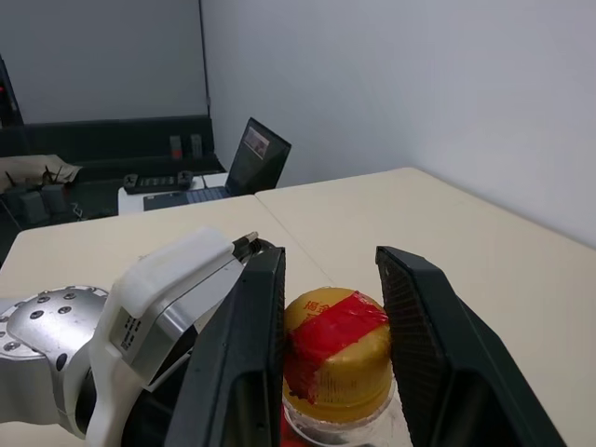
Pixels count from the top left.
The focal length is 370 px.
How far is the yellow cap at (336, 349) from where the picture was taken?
80 mm
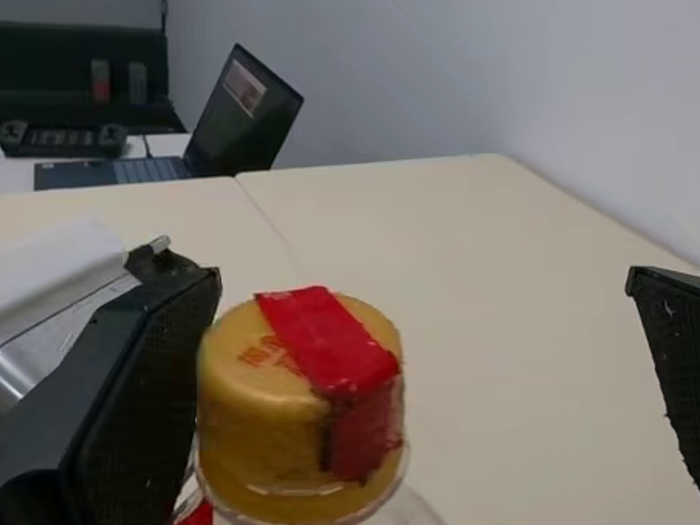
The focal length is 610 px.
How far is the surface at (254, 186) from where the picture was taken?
654 mm
